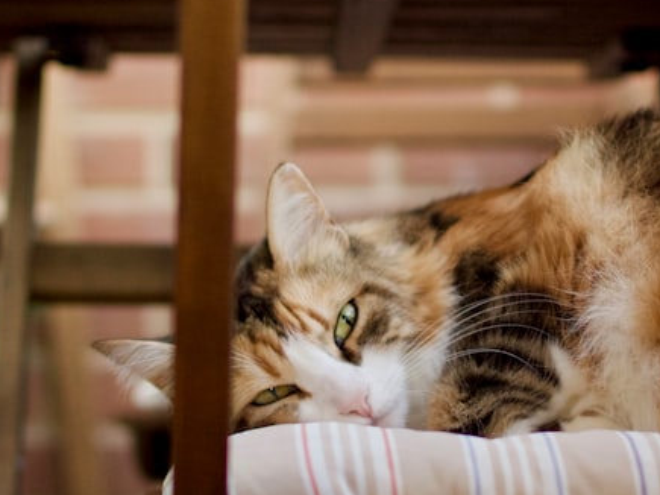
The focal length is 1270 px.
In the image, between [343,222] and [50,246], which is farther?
[50,246]

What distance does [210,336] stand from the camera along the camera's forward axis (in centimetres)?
62

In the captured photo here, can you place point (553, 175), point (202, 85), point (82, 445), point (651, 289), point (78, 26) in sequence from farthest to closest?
point (82, 445) → point (78, 26) → point (553, 175) → point (651, 289) → point (202, 85)

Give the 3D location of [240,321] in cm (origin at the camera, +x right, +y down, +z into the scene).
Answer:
(-8, 6, 108)

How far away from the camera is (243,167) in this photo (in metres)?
2.17

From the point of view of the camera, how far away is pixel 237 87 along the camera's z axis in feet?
2.00

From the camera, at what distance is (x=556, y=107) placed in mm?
2000

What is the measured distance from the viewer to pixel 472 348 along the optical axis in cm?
103

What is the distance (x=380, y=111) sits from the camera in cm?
199

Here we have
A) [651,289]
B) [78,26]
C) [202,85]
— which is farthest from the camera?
[78,26]

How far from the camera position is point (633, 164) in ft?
3.43

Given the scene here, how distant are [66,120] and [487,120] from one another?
680 millimetres

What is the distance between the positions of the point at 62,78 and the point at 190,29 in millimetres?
1557

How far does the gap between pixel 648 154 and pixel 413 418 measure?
293mm

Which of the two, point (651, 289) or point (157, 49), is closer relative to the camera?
point (651, 289)

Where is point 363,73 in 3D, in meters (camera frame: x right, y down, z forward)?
(0.04, -0.21, 1.55)

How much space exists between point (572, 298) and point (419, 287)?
169 mm

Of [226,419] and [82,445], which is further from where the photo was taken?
[82,445]

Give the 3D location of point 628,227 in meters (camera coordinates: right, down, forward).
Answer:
(0.24, -0.02, 0.99)

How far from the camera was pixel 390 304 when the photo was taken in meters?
1.09

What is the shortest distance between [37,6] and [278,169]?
40cm

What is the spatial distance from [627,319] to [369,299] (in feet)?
0.78

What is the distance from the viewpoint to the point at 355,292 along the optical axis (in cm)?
108
